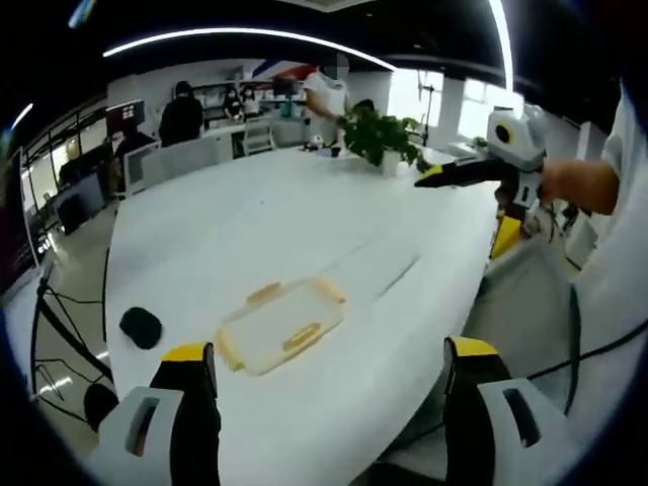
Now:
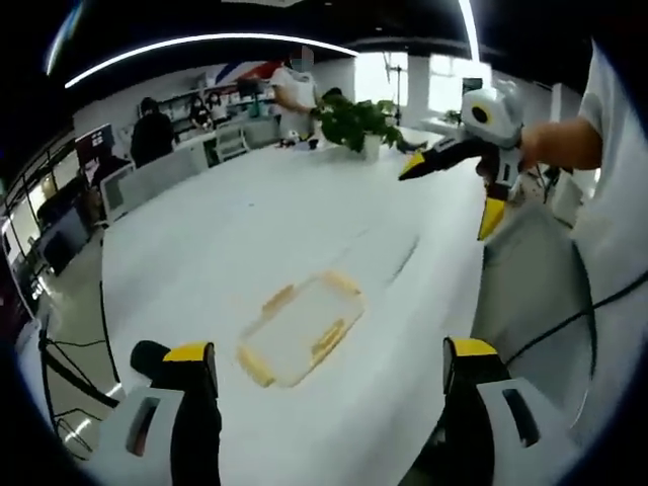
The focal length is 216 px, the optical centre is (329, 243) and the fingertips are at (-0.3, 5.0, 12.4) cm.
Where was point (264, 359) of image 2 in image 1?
[238, 345]
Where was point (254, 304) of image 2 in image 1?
[242, 293]
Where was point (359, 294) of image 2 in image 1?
[344, 302]
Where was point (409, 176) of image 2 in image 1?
[424, 184]
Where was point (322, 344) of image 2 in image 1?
[294, 342]
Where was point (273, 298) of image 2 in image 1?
[258, 291]
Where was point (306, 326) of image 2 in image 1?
[285, 323]
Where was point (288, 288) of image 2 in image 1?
[274, 284]
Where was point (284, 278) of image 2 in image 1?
[276, 275]
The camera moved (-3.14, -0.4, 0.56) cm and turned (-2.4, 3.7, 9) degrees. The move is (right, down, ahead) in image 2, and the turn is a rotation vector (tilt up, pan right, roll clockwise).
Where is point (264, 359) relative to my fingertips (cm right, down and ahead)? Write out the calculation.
Match in image 1: (238, 345)
Lens distortion: too large to triangulate
Depth ≈ 24.9 cm
Right of the camera ≈ -8.7 cm
Down from the camera ≈ 15.6 cm
Offset = (right, down, depth) - fingertips = (-8.7, 15.6, 24.9) - (-0.3, 5.0, 12.4) = (-8.4, 10.6, 12.5) cm
Would closing now pinch that exact spot? no
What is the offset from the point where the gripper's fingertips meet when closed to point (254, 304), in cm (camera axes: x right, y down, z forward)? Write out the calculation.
Match in image 1: (242, 293)
Lens distortion: small
Without the rotation = (242, 293) rotated by (2.4, -3.7, -9) degrees = (235, 299)
Disparity in x = 235 - 254 = -19 px
Pixels from centre = 235 - 329 = -94 px
Depth = (focal length × move right - pixels from centre × move ahead) / disparity = (216 × (-3.14) - (-94) × 0.56) / (-19) = (-678.24 - (-52.64)) / (-19) = -625.6 / (-19) = 32.9 cm
Right of the camera ≈ -12.3 cm
Down from the camera ≈ 9.9 cm
Offset = (right, down, depth) - fingertips = (-12.3, 9.9, 32.9) - (-0.3, 5.0, 12.4) = (-12.0, 4.9, 20.5) cm
Would closing now pinch that exact spot? no
